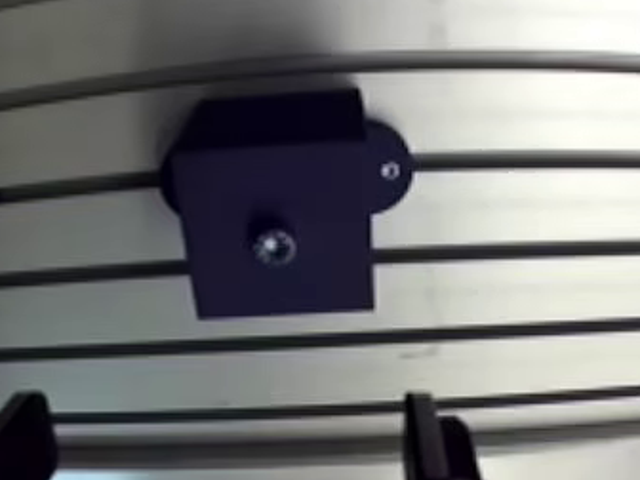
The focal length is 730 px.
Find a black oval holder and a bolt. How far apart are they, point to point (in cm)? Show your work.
Black oval holder: at (284, 166), depth ≈ 26.7 cm
Bolt: at (275, 242), depth ≈ 28.0 cm
Difference across the image ≈ 2.8 cm
Depth difference = 28.0 - 26.7 = 1.3 cm
Straight-line distance = √(difference across the image² + depth difference²) = √(2.8² + 1.3²) = 3.1 cm
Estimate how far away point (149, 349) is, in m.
0.403
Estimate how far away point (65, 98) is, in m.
0.318
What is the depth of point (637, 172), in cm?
34.4
